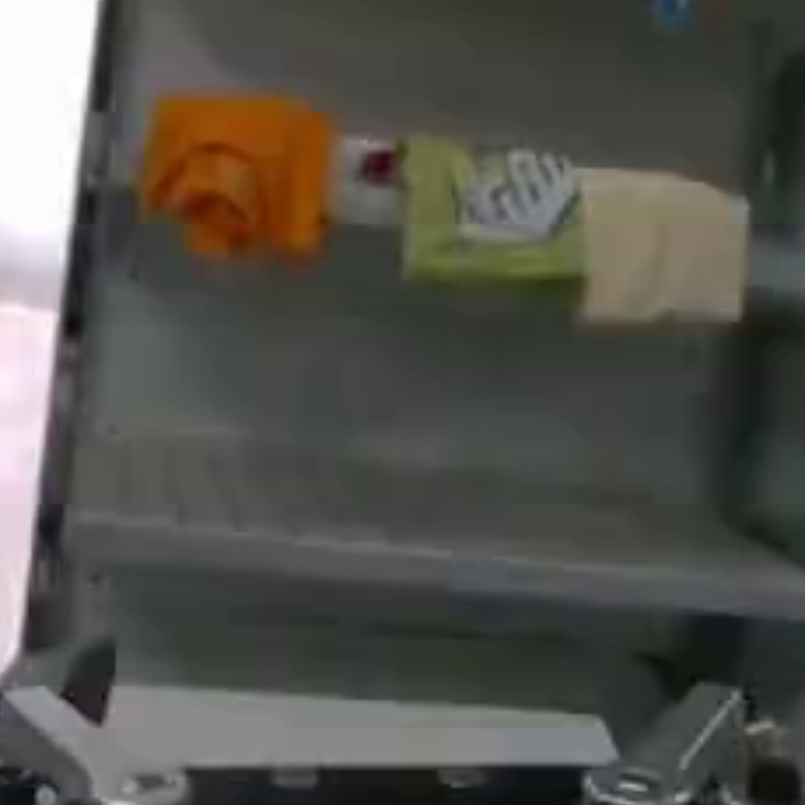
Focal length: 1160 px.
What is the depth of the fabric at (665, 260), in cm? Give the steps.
Real size ≈ 14.7 cm
Opposite edges: (665, 176), (665, 316)
Size in the image = 316 − 176 = 140 px
Distance from the camera = focal length × real size / size in the image = 1160 × 14.7 / 140 = 121.8 cm
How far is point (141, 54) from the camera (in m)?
1.479
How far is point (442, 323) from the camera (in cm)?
156.4
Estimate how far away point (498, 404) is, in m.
1.593
